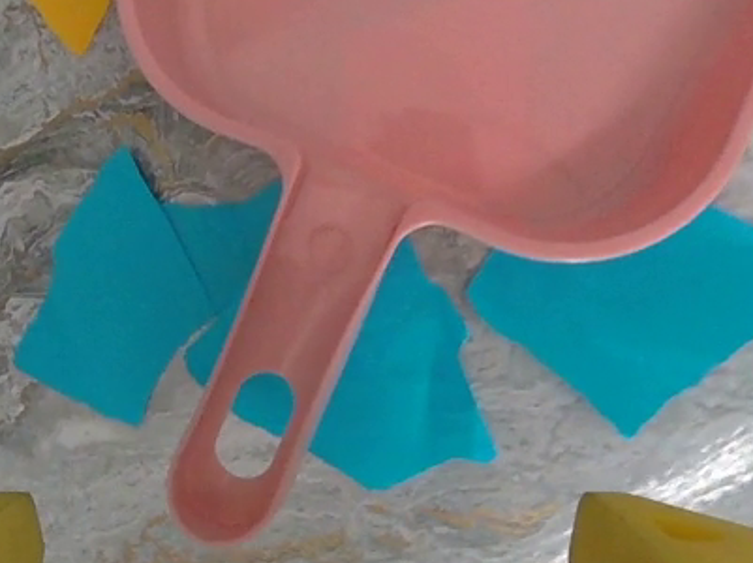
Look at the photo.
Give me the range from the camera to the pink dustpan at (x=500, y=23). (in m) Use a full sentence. Along the camera's viewing axis, the pink dustpan at (x=500, y=23) is 0.177 metres out.
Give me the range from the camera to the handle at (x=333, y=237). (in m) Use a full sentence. Along the camera's viewing axis, the handle at (x=333, y=237) is 0.158 metres out.
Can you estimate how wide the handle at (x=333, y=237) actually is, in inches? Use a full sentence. The breadth of the handle at (x=333, y=237) is about 0.9 inches.
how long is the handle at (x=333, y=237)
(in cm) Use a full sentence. In the real world, the longest dimension of the handle at (x=333, y=237) is about 8.2 centimetres.
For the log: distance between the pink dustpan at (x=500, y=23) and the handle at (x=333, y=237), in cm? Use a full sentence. A string stretched from the pink dustpan at (x=500, y=23) to the handle at (x=333, y=237) would measure 6.9 centimetres.
